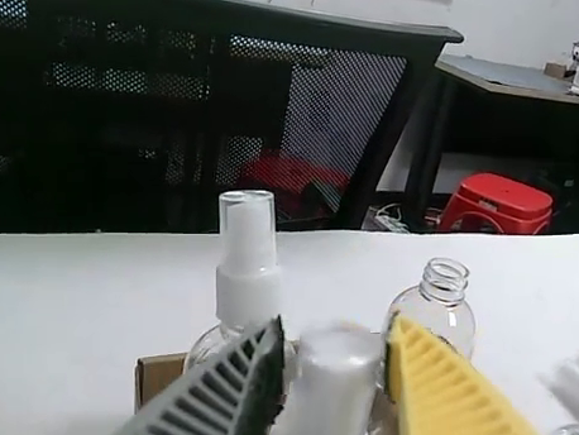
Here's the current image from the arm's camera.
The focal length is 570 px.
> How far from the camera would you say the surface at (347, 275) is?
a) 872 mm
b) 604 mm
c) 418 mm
c
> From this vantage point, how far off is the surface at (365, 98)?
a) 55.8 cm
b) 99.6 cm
a
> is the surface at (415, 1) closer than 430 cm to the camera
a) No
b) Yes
b
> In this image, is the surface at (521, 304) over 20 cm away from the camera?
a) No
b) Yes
b
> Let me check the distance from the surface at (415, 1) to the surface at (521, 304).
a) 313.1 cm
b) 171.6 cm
b
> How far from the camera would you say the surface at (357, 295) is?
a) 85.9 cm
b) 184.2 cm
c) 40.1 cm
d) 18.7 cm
c
